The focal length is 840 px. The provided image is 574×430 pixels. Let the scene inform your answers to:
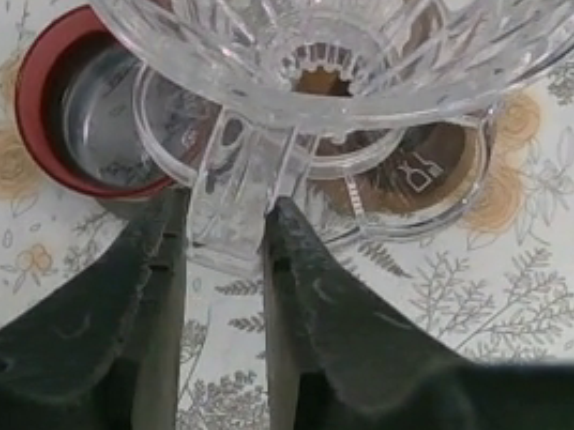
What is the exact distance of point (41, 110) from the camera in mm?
306

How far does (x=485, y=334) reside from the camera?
0.423 meters

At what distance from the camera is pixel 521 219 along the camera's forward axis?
0.424 meters

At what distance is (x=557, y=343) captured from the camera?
1.388 ft

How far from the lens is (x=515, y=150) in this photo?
16.71 inches

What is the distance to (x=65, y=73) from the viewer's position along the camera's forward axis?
0.328 meters

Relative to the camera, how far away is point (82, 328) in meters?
0.087

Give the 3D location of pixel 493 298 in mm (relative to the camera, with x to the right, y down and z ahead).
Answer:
(100, 40, 423)

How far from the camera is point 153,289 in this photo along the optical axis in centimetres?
10.1

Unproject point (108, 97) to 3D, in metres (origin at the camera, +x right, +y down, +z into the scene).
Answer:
(-0.077, -0.050, 0.351)

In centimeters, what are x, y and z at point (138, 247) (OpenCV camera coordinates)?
(-2.1, 0.4, 11.6)

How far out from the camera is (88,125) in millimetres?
351

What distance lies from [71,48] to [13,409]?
0.288 metres

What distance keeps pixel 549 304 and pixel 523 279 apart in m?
0.017
